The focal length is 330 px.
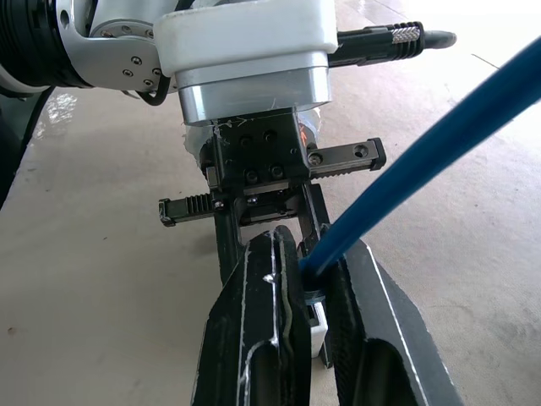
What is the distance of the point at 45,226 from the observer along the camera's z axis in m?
0.214

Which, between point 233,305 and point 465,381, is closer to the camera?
point 233,305

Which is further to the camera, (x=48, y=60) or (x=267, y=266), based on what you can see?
(x=48, y=60)

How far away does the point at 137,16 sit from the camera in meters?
0.157

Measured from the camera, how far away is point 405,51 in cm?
11.8

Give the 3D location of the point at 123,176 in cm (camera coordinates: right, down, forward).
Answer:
(-10.1, -1.9, 23.7)

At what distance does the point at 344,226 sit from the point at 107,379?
0.139m

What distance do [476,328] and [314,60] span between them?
13.2cm

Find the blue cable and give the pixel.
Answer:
(423,145)

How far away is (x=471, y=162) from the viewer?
0.683 ft

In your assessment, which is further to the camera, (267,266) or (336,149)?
(336,149)

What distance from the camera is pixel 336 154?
5.65 inches

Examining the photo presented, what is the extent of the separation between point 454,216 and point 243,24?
0.156 meters

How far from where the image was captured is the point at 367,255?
0.237 feet

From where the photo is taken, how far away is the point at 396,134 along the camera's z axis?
0.237 m

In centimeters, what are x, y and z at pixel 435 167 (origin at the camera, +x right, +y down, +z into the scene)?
(2.8, -0.6, 5.5)

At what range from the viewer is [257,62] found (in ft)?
0.292

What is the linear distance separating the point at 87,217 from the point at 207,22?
0.173 m
